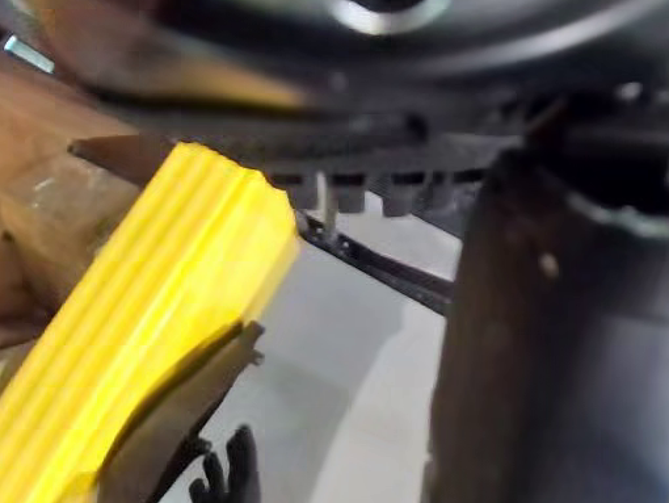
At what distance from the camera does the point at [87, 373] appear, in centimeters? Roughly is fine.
24
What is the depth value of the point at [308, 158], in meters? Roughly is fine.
0.07
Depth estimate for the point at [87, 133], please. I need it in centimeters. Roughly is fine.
42
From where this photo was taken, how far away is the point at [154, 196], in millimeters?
249
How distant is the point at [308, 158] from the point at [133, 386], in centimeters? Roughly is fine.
27
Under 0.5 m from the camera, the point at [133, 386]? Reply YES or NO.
YES
